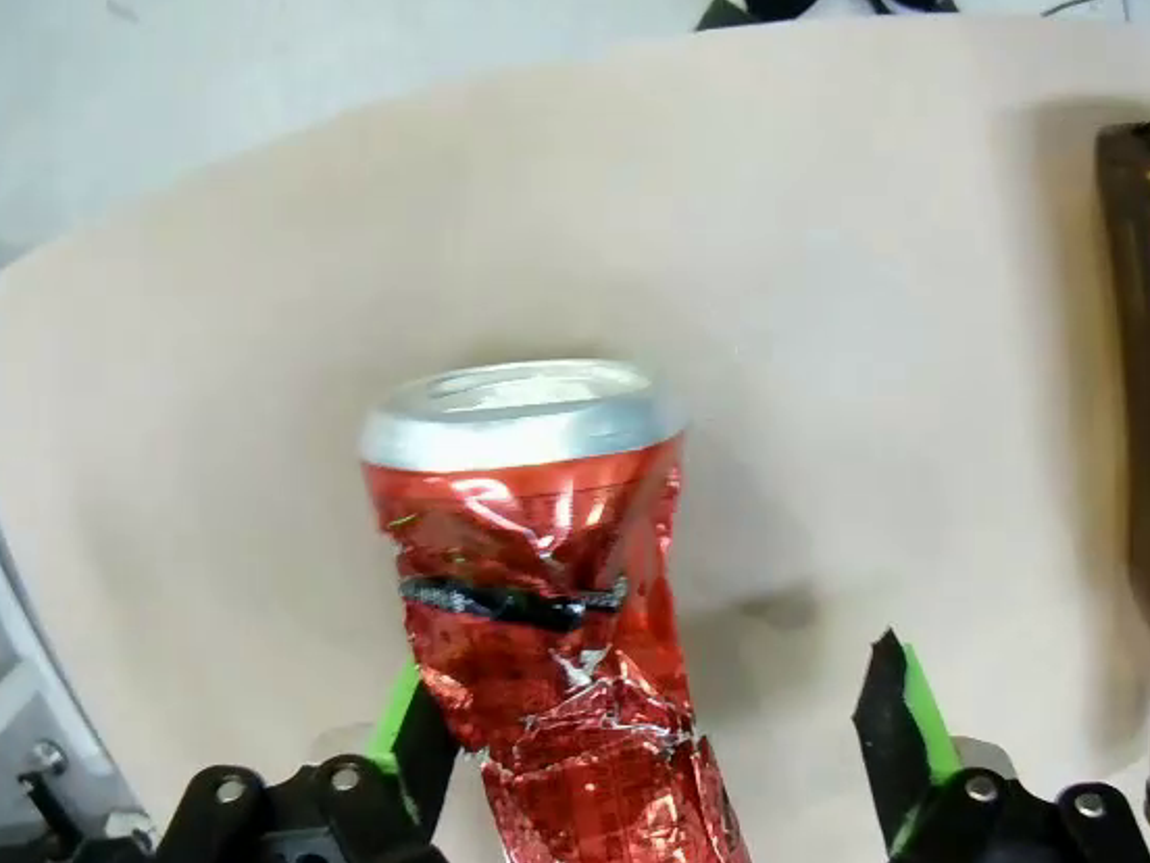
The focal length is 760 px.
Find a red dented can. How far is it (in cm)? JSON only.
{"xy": [526, 478], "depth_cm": 10.3}
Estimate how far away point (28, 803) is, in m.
1.151
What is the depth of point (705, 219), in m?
0.136
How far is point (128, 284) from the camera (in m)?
0.131
